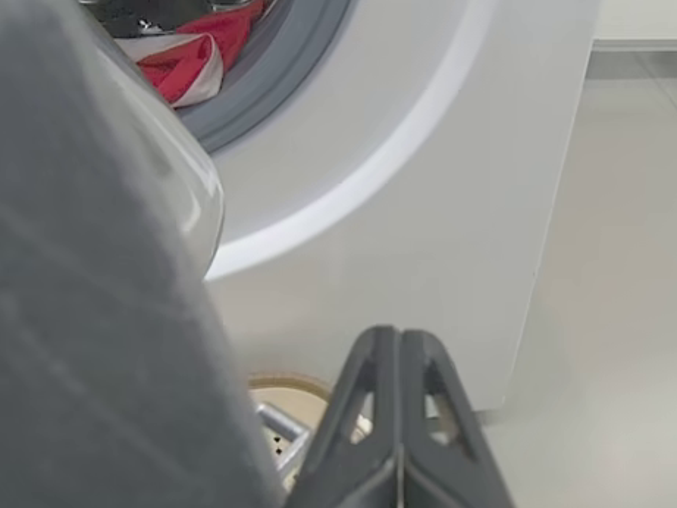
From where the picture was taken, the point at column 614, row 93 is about 979mm away.
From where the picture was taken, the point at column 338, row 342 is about 484mm away.
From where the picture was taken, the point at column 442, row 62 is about 341mm away.
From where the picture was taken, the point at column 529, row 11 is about 320mm away.
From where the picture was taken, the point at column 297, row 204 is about 393mm away.
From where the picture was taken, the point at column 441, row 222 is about 406mm away.
